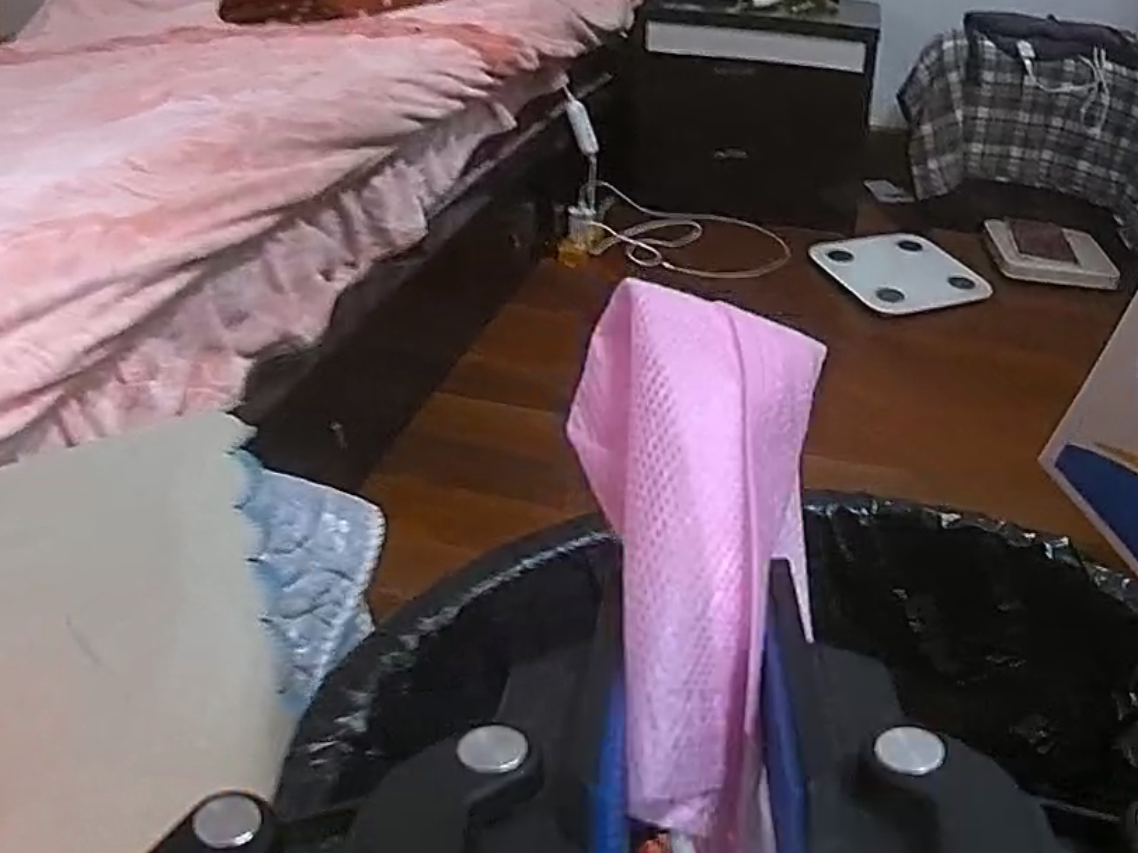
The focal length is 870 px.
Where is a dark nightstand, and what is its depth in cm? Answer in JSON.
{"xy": [750, 108], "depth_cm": 174.2}
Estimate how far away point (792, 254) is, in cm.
174.8
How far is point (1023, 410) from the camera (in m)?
1.32
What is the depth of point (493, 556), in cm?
32.9
